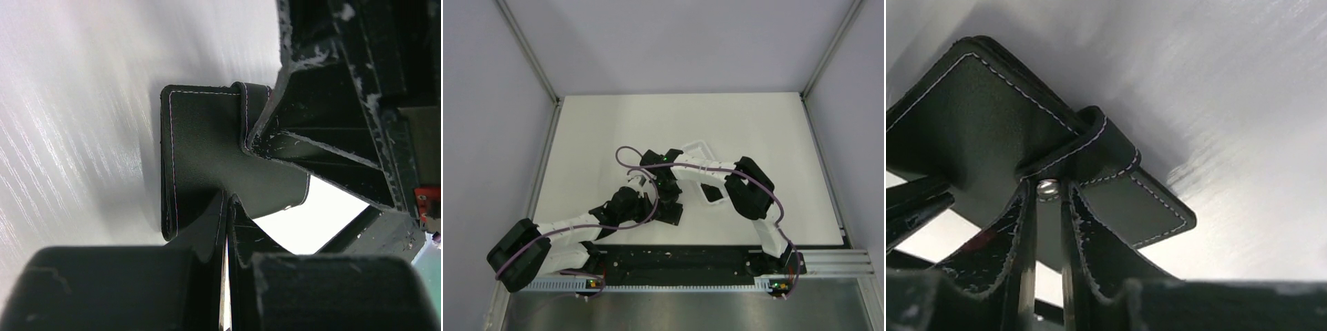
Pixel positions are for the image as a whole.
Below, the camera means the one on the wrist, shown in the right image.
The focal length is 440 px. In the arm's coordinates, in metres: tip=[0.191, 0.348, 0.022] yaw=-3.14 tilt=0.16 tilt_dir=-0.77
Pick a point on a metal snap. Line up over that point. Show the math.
Metal snap: pixel (1048, 188)
Where the gripper would land: (1051, 187)
Error right in the picture ~ -0.001 m
Error up in the picture ~ 0.004 m
Picture right, in the arm's axes = (cos(yaw), sin(yaw)) = (cos(-3.14), sin(-3.14)) = (-1.000, -0.002)
Picture up, in the arm's axes = (-sin(yaw), cos(yaw)) = (0.002, -1.000)
Move = error right * picture right + error up * picture up = -0.001 * (-1.000, -0.002) + 0.004 * (0.002, -1.000) = (0.001, -0.004) m
New position = tip + move = (0.191, 0.348) + (0.001, -0.004) = (0.192, 0.344) m
Length of the move = sqrt(0.001**2 + (-0.004)**2) = 0.004 m
Lined up before moving (within 0.02 m)? 0.004 < 0.02, so yes
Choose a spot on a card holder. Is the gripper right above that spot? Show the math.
Card holder: pixel (962, 125)
Where the gripper would land: (1051, 187)
Error right in the picture ~ -0.028 m
Error up in the picture ~ 0.025 m
Picture right, in the arm's axes = (cos(yaw), sin(yaw)) = (cos(-3.14), sin(-3.14)) = (-1.000, -0.002)
Picture up, in the arm's axes = (-sin(yaw), cos(yaw)) = (0.002, -1.000)
Move = error right * picture right + error up * picture up = -0.028 * (-1.000, -0.002) + 0.025 * (0.002, -1.000) = (0.028, -0.025) m
New position = tip + move = (0.191, 0.348) + (0.028, -0.025) = (0.219, 0.323) m
Length of the move = sqrt(0.028**2 + (-0.025)**2) = 0.038 m
Lined up (within 0.02 m)? 0.038 >= 0.02, so no
